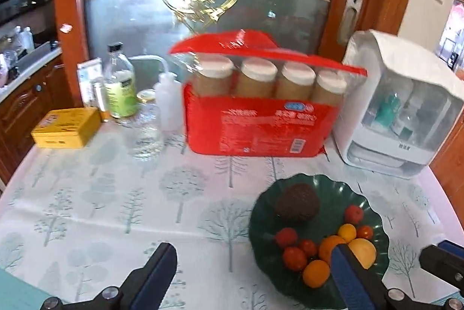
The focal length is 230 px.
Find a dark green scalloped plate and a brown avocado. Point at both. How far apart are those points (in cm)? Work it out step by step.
Dark green scalloped plate: at (372, 215), depth ≈ 37.7 cm
Brown avocado: at (297, 202), depth ≈ 34.0 cm
Gap in the image plane ≈ 15.5 cm
Depth gap = 37.7 - 34.0 = 3.7 cm
Total distance = √(gap in the image plane² + depth gap²) = √(15.5² + 3.7²) = 15.9 cm
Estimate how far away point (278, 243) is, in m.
0.322
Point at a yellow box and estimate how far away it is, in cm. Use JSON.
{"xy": [67, 127], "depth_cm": 39.3}
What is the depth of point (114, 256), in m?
0.290
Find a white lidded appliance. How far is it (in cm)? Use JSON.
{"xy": [402, 112], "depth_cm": 38.6}
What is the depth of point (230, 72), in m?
0.319
